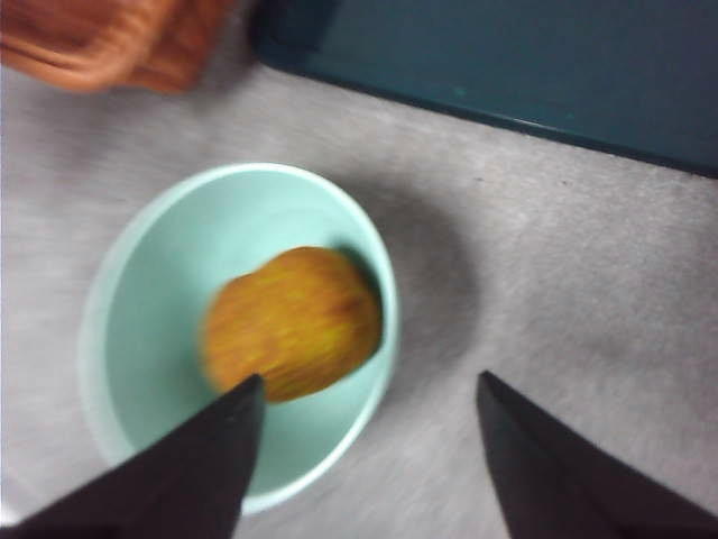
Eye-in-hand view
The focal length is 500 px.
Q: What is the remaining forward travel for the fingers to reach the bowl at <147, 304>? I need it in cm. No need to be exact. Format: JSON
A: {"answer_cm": 8}
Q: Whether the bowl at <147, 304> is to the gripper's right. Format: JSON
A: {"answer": false}
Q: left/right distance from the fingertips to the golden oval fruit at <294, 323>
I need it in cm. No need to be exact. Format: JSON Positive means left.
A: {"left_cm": 3}
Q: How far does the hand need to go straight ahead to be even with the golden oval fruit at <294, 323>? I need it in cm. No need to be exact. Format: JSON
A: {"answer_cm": 6}
